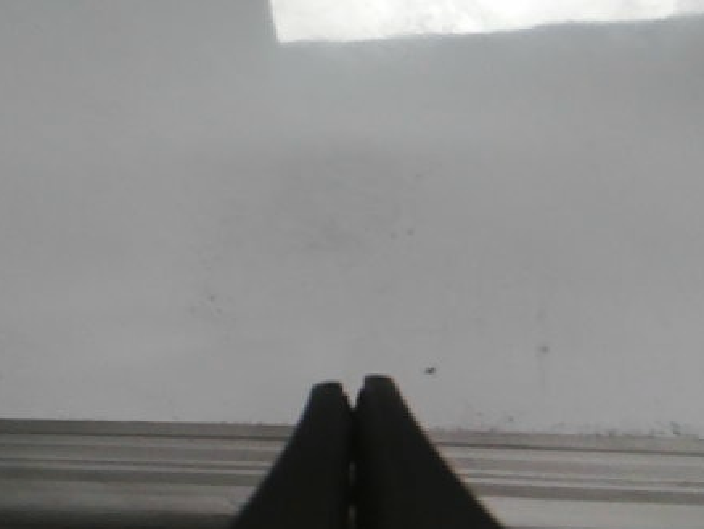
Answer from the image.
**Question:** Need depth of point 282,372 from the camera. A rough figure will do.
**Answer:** 191 millimeters

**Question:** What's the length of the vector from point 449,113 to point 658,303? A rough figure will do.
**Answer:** 66 millimeters

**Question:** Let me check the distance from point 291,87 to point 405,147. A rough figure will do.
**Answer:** 31 millimeters

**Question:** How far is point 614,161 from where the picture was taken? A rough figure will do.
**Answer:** 184 millimeters

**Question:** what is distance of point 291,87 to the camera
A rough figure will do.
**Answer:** 189 millimeters

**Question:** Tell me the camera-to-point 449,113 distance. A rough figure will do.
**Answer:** 187 millimeters

